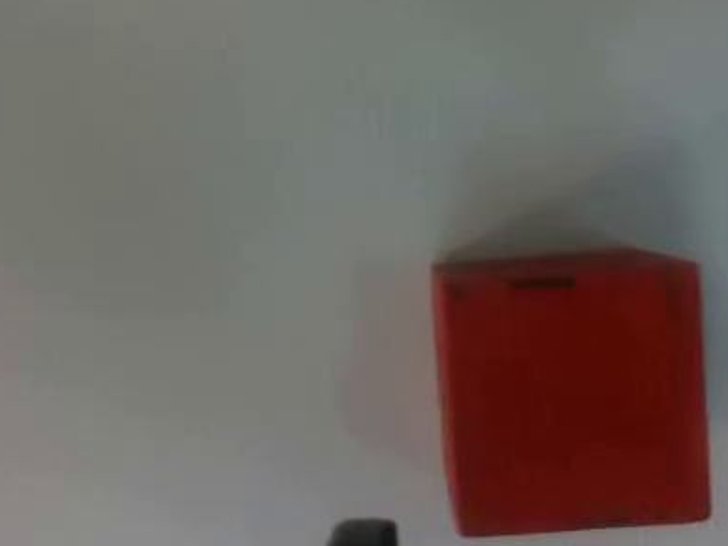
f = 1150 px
is point <292, 249> closer than 12 centimeters to the camera
Return a boolean. false
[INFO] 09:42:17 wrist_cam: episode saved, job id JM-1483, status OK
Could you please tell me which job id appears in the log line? JM-1483
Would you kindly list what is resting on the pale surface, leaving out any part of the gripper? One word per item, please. Cube
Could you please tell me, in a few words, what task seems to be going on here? Possibly picking up a block
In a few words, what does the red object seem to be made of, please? Perhaps painted wood or plastic
